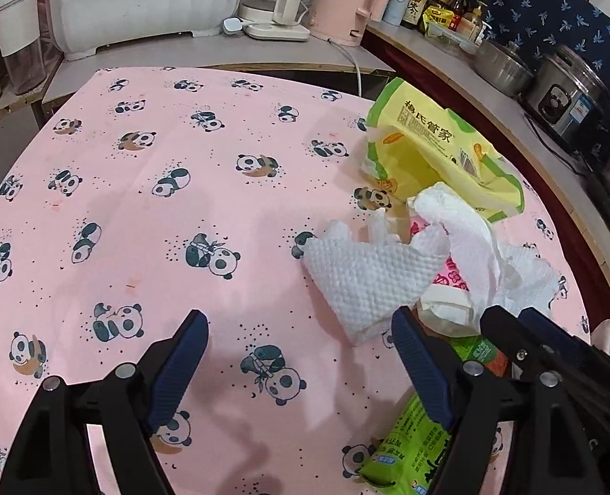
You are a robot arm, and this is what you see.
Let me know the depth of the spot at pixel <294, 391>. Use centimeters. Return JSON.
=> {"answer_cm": 14.7}
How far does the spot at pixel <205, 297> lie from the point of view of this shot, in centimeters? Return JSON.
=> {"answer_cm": 16.4}
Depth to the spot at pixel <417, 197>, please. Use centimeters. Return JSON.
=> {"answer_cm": 19.1}
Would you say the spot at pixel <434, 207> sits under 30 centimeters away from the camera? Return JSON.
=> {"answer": true}
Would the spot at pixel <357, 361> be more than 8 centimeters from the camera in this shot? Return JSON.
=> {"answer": true}
